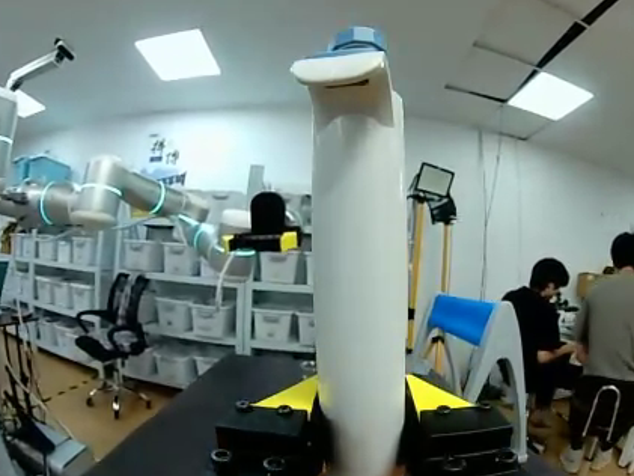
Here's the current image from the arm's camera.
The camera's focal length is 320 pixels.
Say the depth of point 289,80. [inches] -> 99.0
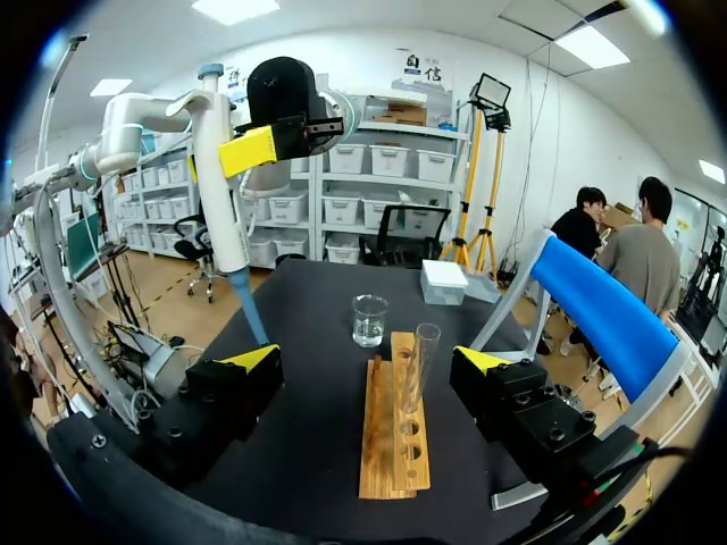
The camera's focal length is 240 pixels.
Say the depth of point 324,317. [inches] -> 20.4
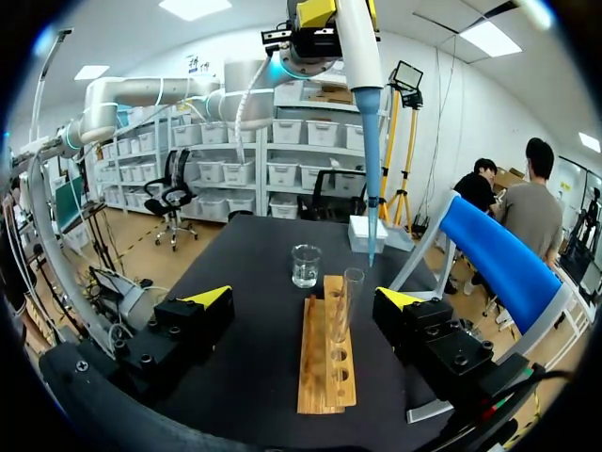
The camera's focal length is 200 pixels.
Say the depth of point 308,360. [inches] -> 10.4
